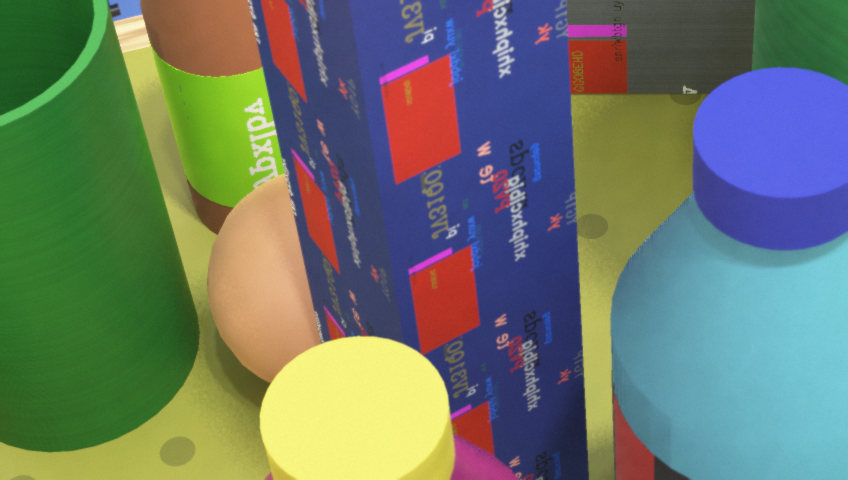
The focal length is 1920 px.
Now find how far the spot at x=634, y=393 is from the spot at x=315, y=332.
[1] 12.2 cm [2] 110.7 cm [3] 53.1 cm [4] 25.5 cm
[1] 12.2 cm
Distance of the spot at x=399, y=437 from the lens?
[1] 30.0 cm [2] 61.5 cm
[1] 30.0 cm
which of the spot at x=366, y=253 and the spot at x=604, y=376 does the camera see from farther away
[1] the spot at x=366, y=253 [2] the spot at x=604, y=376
[2] the spot at x=604, y=376
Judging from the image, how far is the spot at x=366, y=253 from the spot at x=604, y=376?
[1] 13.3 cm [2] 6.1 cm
[1] 13.3 cm
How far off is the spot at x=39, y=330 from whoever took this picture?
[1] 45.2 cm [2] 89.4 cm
[1] 45.2 cm
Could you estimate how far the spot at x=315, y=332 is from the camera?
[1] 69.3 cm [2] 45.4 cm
[2] 45.4 cm
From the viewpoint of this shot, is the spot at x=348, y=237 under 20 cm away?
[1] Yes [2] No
[2] No
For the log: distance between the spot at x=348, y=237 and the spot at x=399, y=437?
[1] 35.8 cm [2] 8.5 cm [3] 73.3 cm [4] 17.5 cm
[2] 8.5 cm
